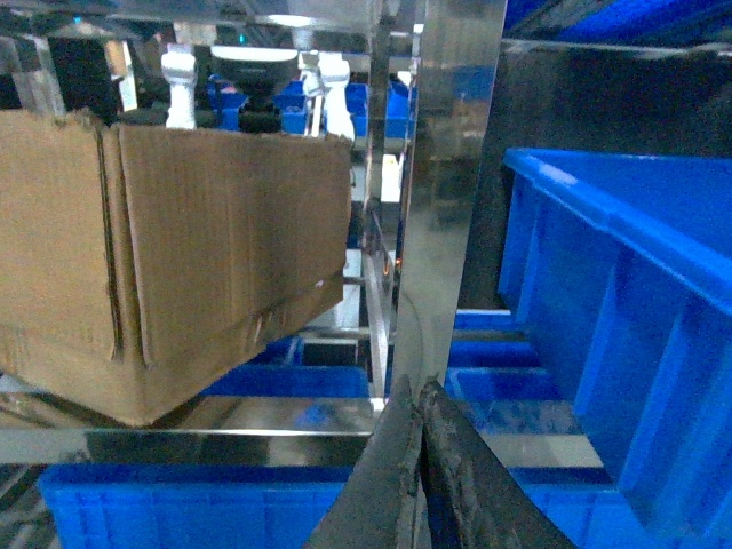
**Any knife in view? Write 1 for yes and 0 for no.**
0

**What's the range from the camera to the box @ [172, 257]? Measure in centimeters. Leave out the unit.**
29.5

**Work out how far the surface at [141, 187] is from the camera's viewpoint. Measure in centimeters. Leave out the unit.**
26.1

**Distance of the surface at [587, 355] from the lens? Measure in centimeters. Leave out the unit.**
32.9

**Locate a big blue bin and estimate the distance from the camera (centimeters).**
[623, 331], 29.7 cm

